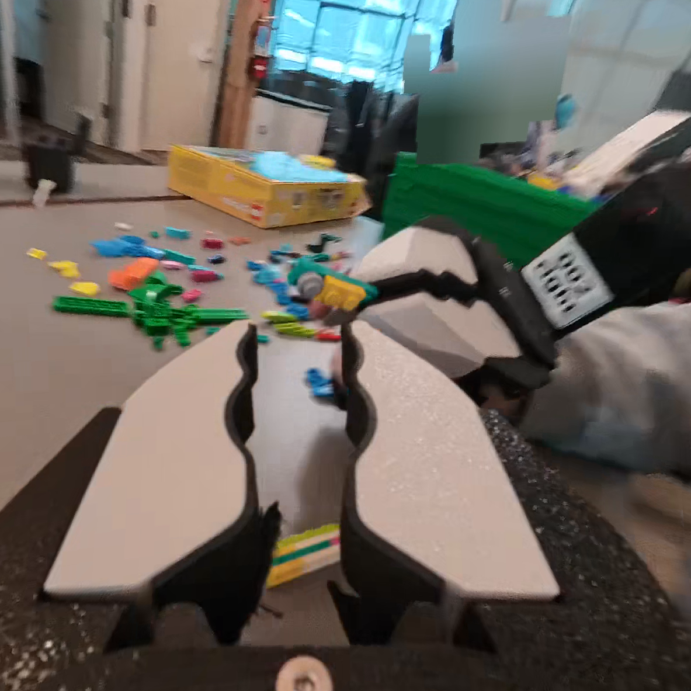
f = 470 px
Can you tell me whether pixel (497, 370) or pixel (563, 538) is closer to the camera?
Pixel (563, 538) is in front.
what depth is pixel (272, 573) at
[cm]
The camera is 17.5 cm from pixel (272, 573).
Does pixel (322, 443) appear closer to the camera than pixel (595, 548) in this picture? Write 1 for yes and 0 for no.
0
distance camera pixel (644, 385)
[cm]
That's 33.0 cm.
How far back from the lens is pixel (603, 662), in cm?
Pixel (603, 662) sits about 5.7 cm away.
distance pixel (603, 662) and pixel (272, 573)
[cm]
About 14.1 cm, straight-line.
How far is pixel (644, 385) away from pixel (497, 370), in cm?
Straight line: 20.0 cm.
